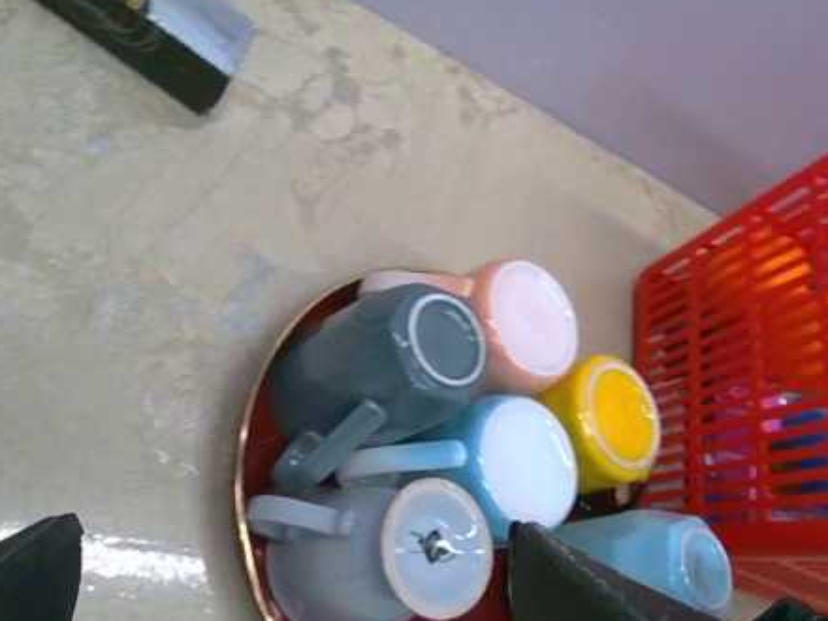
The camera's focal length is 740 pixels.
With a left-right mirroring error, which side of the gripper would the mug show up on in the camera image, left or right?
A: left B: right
A
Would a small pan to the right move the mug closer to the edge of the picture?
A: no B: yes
A
